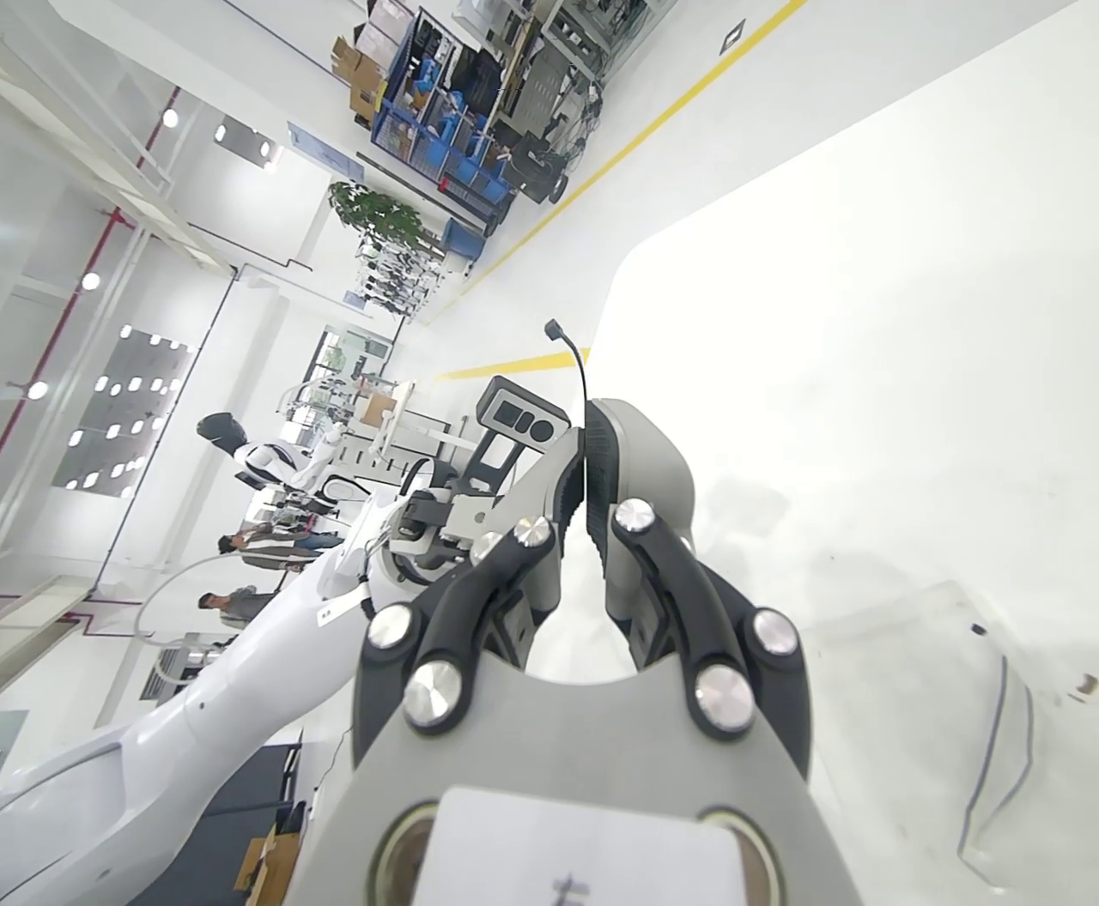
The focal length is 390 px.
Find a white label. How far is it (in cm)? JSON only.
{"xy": [494, 848], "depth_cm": 4.3}
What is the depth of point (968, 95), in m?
0.262
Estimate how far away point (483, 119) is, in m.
3.914
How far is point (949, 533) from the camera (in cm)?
19.7
